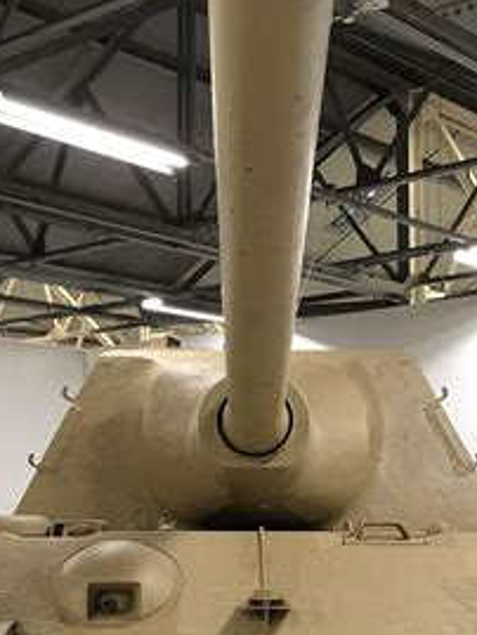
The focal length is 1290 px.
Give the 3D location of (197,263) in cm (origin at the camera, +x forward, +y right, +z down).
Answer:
(1654, -53, -68)

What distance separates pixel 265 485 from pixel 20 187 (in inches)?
268

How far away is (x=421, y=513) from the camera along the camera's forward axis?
21.4 feet

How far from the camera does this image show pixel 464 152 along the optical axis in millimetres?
17055

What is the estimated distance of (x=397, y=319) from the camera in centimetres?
1568

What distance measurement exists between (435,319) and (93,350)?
17.5ft

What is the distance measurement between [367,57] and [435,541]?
794 centimetres

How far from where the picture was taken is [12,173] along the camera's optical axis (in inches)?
493

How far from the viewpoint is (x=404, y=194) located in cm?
1413

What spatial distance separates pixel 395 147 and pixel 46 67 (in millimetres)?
3302

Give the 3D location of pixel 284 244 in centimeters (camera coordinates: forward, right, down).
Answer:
(376, 13, -21)

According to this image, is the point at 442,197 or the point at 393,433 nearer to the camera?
the point at 393,433

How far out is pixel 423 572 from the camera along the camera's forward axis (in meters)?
5.35

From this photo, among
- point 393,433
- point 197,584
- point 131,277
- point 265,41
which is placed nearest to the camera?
point 265,41

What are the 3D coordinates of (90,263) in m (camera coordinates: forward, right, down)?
(15.70, -1.79, -0.65)

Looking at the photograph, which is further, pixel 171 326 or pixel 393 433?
pixel 171 326

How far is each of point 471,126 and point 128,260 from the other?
446 cm

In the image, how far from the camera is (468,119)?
50.3ft

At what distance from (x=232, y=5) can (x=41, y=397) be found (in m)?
14.9

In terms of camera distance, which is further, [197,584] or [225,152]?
[197,584]

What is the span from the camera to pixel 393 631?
5.07 meters

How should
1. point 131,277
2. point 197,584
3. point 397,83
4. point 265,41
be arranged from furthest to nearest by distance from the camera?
point 131,277 > point 397,83 > point 197,584 > point 265,41

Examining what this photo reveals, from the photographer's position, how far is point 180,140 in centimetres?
1015
